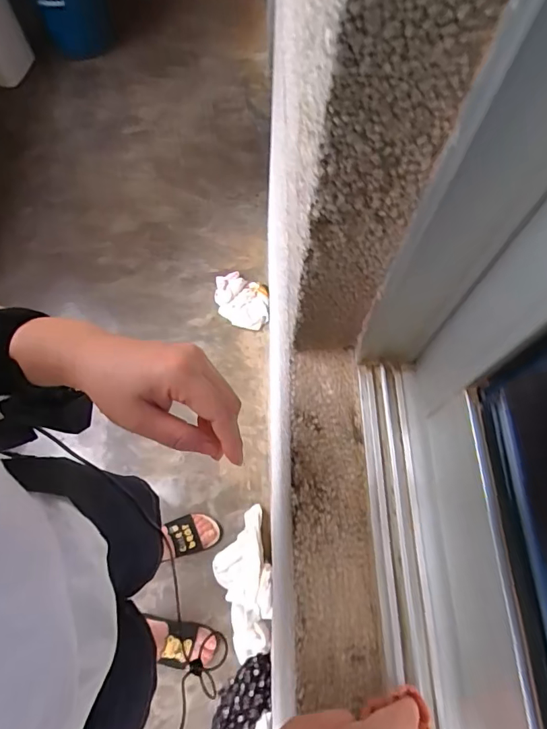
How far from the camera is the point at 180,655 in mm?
1052

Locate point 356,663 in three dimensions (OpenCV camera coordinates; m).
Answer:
(0.059, 0.214, 0.322)

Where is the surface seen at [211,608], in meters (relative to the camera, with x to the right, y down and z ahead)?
(-0.158, 0.620, 1.144)

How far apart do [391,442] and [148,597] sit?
104.1 centimetres

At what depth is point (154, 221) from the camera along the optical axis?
61.10 inches

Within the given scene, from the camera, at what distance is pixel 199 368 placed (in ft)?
0.958

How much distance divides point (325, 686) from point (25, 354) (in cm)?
31.3

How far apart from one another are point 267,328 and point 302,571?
3.666 feet

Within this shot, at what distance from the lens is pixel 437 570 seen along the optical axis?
352mm

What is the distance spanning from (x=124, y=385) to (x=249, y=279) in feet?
4.160

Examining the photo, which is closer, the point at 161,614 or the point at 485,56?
the point at 485,56

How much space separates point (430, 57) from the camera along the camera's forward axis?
0.558 ft

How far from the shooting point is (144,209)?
154.2cm

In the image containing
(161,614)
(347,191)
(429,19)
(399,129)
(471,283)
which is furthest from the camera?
(161,614)

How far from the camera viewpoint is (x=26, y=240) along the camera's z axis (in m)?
1.599

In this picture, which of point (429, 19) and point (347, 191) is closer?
point (429, 19)

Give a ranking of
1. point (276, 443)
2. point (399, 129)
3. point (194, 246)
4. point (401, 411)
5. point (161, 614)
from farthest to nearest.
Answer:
point (194, 246)
point (276, 443)
point (161, 614)
point (401, 411)
point (399, 129)

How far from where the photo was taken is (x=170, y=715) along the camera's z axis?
1.051 meters

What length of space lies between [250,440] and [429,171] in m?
1.126

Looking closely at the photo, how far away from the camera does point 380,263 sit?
0.290 m

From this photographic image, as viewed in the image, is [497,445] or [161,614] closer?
[497,445]

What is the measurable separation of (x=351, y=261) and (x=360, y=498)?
0.624 ft

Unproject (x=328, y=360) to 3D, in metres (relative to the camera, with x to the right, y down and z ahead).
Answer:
(0.050, -0.003, 0.411)
